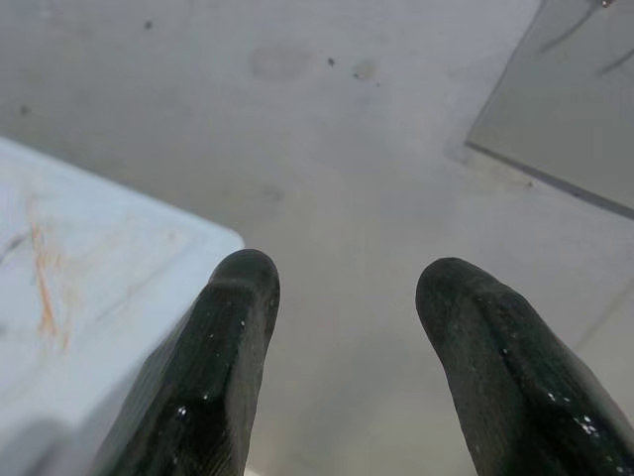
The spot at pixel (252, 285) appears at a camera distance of 7.8 cm.
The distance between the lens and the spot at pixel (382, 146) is 50.1 cm.
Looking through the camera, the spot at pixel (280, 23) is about 47.1 cm away.
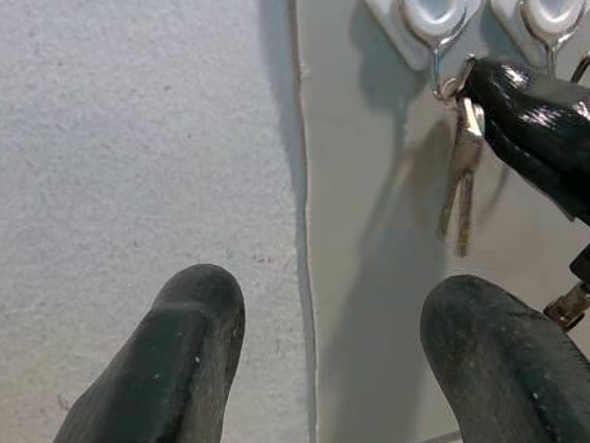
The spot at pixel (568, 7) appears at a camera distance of 22.0 cm.
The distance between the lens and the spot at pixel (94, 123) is 17.0 cm.
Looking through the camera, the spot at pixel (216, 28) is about 17.7 cm away.
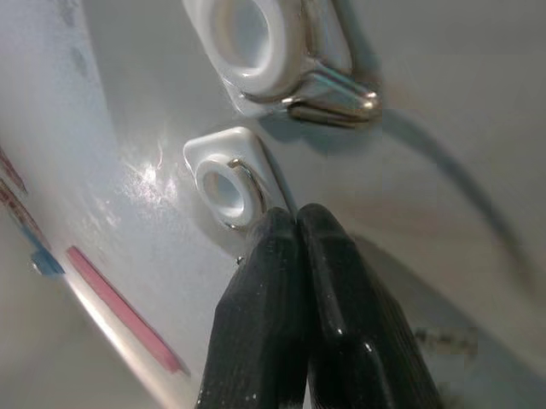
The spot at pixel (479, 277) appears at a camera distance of 8.3 cm.
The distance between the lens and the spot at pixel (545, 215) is 6.7 cm.
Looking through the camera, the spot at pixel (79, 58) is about 18.3 cm away.
